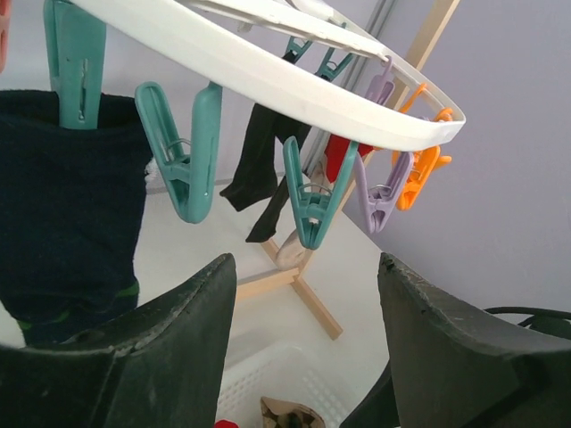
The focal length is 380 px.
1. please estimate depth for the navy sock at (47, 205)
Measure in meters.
I'd estimate 0.206 m.
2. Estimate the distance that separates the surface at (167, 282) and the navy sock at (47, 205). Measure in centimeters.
It comes to 45.7 cm.
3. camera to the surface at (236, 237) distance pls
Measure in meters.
It's roughly 0.784 m from the lens.
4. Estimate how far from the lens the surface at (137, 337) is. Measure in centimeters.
I'd estimate 7.4 cm.
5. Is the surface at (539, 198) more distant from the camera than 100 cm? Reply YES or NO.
NO.
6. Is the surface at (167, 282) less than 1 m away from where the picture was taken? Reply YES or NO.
YES.
